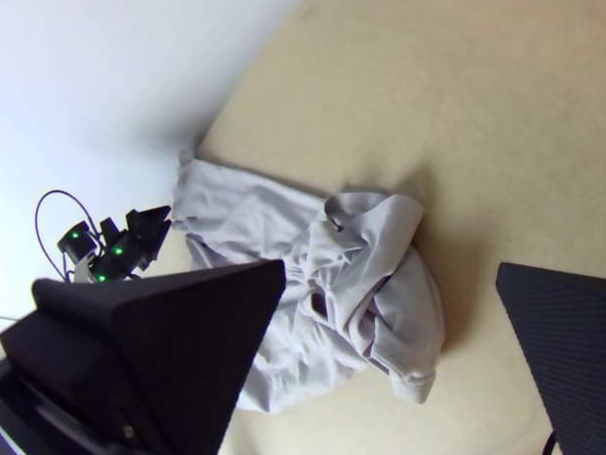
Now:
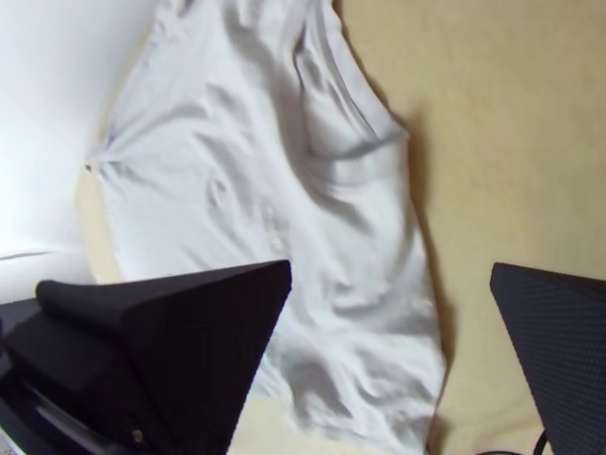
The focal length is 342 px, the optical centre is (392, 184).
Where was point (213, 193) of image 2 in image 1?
hidden
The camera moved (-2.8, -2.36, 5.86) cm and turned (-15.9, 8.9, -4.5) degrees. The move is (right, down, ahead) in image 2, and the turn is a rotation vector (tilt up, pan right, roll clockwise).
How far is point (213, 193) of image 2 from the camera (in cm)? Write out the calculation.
Match in image 1: hidden, so can't triangulate
Depth by eye ≈ 32.7 cm
